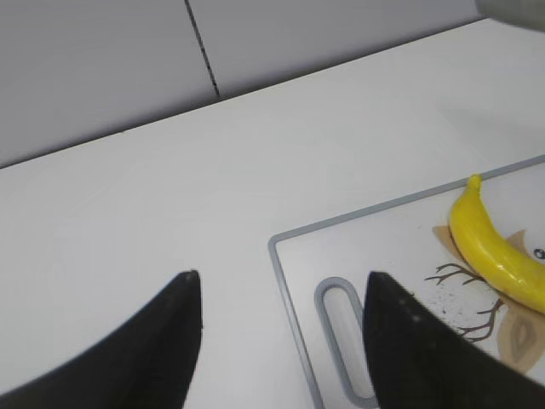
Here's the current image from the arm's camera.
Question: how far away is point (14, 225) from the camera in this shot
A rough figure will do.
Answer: 19 inches

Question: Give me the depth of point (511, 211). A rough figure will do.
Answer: 16 inches

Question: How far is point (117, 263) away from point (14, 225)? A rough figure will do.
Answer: 5 inches

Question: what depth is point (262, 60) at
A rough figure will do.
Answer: 19 inches

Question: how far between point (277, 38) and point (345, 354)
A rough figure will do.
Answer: 13 inches

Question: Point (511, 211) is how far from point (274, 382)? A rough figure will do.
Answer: 11 inches

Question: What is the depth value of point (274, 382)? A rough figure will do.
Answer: 15 inches

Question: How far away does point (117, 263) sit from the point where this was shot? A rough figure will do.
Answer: 17 inches

